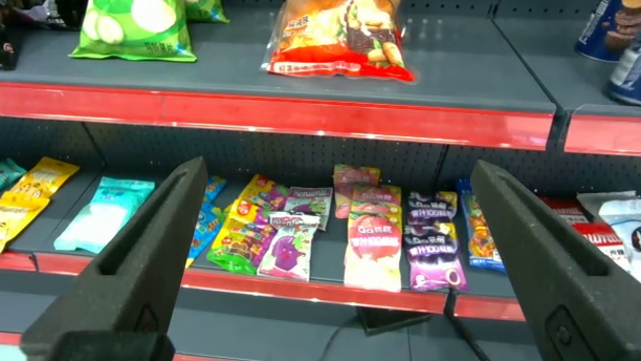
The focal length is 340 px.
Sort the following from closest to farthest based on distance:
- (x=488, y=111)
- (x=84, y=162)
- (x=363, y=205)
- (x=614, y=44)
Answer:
(x=488, y=111) → (x=614, y=44) → (x=363, y=205) → (x=84, y=162)

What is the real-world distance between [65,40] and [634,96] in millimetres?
735

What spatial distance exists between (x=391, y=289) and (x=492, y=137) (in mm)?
379

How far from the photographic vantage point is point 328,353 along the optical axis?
0.942 meters

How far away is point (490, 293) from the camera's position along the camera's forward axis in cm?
66.6

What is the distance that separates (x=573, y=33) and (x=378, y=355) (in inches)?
33.47

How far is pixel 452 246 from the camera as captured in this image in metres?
0.722

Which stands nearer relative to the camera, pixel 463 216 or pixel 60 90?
pixel 60 90

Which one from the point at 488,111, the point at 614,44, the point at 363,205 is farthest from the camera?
the point at 363,205

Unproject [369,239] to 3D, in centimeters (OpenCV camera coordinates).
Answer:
(10.0, 12.3, 71.2)

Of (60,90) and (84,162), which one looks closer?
(60,90)

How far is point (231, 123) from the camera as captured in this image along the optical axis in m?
0.399

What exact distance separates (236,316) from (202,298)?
118mm

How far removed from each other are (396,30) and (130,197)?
26.50 inches

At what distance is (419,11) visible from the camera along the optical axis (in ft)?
1.953

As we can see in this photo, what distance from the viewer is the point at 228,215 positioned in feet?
2.490

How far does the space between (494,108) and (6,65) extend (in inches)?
23.60

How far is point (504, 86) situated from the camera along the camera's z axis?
41.8 cm

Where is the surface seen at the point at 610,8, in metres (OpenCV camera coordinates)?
(0.373, -0.221, 0.454)

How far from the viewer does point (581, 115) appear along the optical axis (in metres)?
0.380

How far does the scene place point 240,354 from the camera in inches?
36.50

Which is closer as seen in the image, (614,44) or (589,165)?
(614,44)

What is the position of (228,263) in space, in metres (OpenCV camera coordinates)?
(-0.182, 0.165, 0.675)
